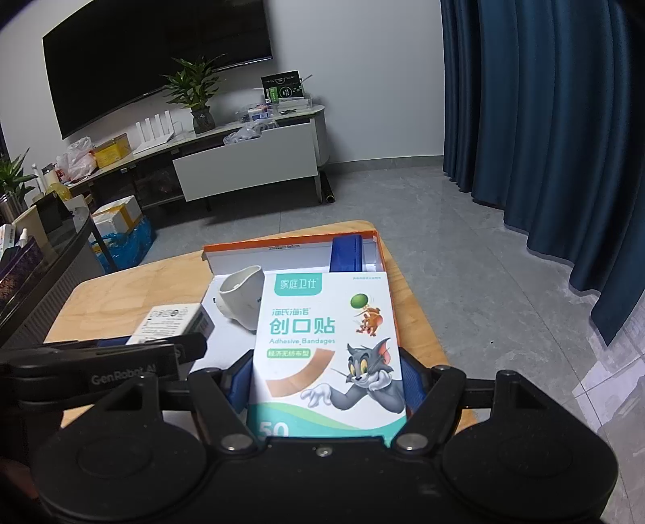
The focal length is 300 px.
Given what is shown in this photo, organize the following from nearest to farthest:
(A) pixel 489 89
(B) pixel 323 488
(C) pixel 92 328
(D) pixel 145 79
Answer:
1. (B) pixel 323 488
2. (C) pixel 92 328
3. (A) pixel 489 89
4. (D) pixel 145 79

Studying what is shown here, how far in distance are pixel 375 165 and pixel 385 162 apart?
0.06 m

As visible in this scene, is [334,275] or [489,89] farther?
[489,89]

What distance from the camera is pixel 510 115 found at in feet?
2.96

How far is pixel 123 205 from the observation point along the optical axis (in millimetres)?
1105

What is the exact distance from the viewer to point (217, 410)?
6.9 cm

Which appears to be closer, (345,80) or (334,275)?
(334,275)

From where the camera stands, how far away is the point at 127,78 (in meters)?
1.05

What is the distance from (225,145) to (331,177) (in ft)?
2.33

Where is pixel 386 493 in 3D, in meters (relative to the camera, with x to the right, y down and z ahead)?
(0.011, 0.036, 0.042)

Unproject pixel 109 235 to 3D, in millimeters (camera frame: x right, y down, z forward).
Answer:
(-928, -210, 1049)

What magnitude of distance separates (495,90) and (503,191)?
457 millimetres

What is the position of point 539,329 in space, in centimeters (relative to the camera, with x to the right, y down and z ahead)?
(60.6, 12.8, 68.1)

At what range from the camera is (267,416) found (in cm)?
10.5

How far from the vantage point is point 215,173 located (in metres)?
1.13

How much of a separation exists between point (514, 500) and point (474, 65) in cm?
148.1

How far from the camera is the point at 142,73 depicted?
41.71 inches

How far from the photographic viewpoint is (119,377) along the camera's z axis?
10.3cm

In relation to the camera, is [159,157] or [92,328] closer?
[92,328]

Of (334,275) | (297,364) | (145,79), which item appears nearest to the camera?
(297,364)

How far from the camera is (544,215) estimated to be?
82.3 cm

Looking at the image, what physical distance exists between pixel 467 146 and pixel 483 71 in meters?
0.40

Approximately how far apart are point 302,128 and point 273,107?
31.5 cm
